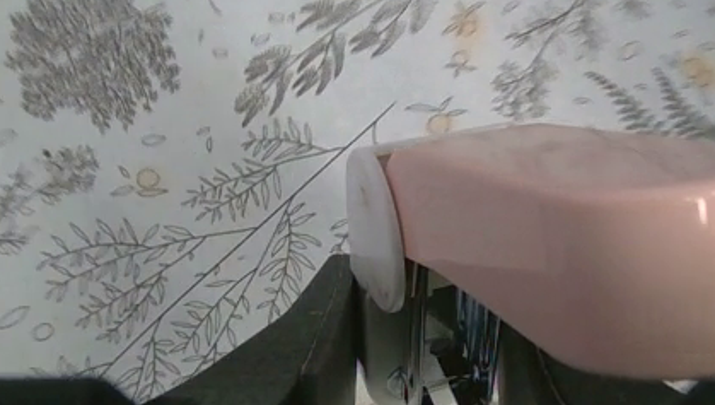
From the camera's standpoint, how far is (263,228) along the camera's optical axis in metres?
0.27

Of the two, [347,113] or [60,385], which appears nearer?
[60,385]

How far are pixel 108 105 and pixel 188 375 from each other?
10.1cm

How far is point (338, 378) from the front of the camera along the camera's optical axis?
0.10 meters

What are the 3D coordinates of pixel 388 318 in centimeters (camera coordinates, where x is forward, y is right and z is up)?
(12.4, 0.5, -1.9)

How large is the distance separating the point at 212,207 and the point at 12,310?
0.245ft

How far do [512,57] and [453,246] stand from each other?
7.96 inches

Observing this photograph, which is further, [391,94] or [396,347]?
[391,94]

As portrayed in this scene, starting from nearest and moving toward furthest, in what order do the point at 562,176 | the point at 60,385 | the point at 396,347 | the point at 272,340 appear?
1. the point at 60,385
2. the point at 562,176
3. the point at 272,340
4. the point at 396,347

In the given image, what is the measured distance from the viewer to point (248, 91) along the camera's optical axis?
0.28 meters

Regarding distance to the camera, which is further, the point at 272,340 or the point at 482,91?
the point at 482,91

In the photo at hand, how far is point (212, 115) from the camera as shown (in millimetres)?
277

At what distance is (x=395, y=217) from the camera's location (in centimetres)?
10.9

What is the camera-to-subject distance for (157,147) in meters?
0.28

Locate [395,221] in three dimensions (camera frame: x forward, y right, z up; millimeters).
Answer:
(109, 6, -3)

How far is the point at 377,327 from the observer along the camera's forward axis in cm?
12.6

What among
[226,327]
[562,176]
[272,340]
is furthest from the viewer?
[226,327]

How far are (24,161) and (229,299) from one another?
0.09 m

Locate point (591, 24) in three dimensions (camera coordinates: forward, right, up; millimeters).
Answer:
(282, 94, 71)

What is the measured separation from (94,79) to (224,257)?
0.08 metres

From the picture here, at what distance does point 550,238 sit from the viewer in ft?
0.24

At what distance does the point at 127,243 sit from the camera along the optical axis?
0.27 metres
